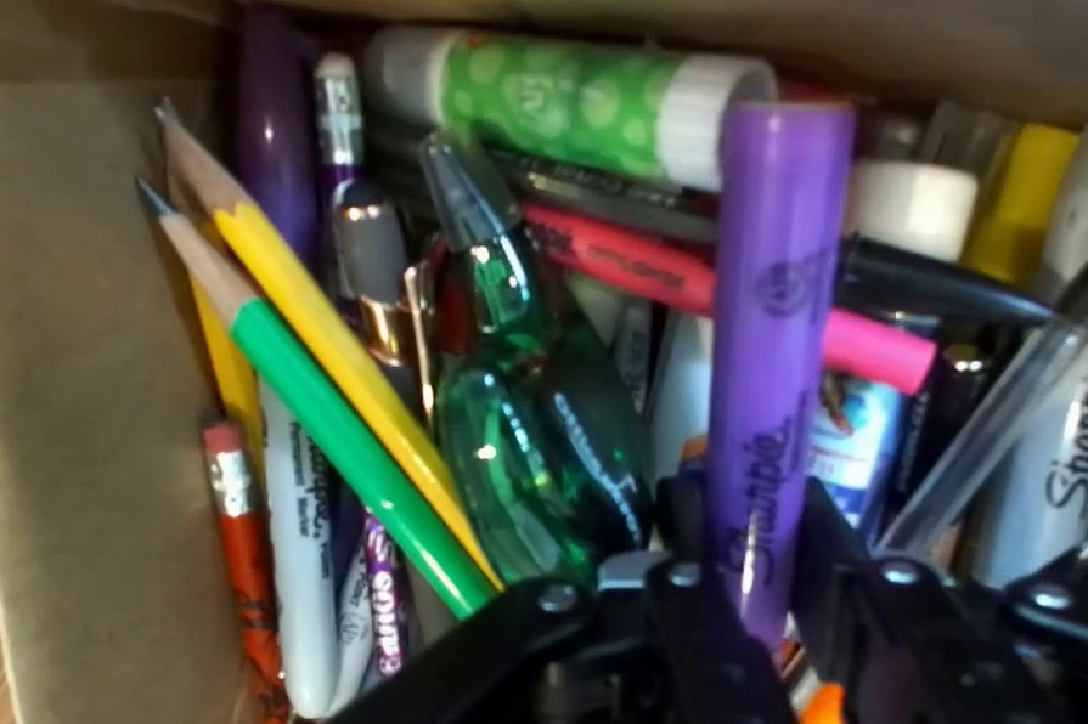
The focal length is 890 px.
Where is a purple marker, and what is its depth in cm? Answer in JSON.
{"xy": [783, 256], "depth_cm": 12.3}
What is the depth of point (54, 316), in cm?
12.4
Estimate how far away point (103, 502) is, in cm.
14.1
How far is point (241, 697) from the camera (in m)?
0.197
